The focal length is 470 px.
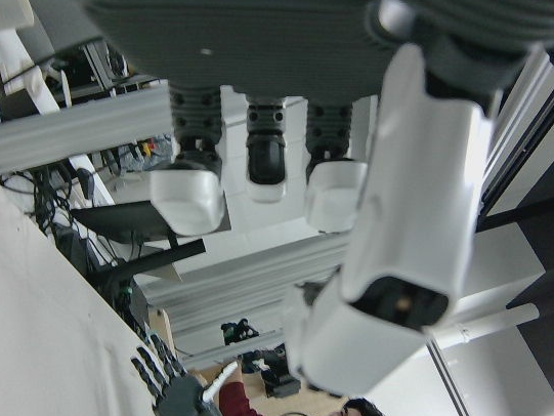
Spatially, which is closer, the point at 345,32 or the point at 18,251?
the point at 345,32

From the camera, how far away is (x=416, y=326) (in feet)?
0.342

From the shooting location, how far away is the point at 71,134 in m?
0.648

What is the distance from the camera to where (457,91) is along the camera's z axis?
91mm

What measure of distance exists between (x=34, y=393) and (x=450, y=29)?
0.753m

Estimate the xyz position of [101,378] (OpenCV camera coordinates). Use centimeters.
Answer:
(-37.9, 36.9, 101.5)

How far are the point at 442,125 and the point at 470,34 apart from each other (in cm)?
1.8

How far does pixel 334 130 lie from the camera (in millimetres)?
194

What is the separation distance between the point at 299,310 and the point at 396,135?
2.70 inches

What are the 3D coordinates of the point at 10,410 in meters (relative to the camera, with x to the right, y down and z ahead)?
(-0.335, 0.255, 0.587)

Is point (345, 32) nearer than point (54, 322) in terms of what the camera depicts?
Yes

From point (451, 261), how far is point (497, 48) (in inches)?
1.55

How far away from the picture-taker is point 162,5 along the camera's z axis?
0.098m

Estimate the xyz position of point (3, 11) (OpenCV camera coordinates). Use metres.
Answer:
(-0.634, -0.455, 1.089)

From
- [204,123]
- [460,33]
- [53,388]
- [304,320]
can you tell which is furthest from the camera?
[53,388]

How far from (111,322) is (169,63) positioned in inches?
49.13

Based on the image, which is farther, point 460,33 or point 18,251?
point 18,251

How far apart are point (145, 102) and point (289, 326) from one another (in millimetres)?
559

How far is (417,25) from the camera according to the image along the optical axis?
0.307ft

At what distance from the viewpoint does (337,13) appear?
9.7cm

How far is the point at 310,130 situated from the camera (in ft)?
0.668

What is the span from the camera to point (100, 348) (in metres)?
1.072

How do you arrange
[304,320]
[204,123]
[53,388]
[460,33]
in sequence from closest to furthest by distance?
[460,33]
[304,320]
[204,123]
[53,388]
